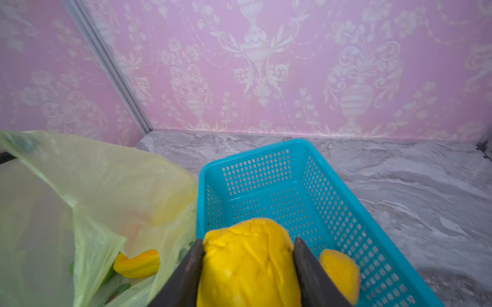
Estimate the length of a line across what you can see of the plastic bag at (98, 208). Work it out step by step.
True span ≈ 18.4 cm
Opposite edges: (98, 141), (98, 287)
Span in the image = 287 - 141 = 146 px
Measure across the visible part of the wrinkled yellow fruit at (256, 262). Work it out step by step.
True span ≈ 4.1 cm
Opposite edges: (202, 262), (293, 262)
Span in the image = 293 - 202 = 91 px
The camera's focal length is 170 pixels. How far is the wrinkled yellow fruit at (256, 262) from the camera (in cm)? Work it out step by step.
Depth = focal length * true span / span in the image = 170 * 4.1 / 91 = 7.7 cm
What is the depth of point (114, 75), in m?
0.702
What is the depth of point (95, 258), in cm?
17.8
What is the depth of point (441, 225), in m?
0.319
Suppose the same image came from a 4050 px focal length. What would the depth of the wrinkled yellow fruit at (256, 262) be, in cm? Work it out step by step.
Depth = focal length * true span / span in the image = 4050 * 4.1 / 91 = 182.5 cm
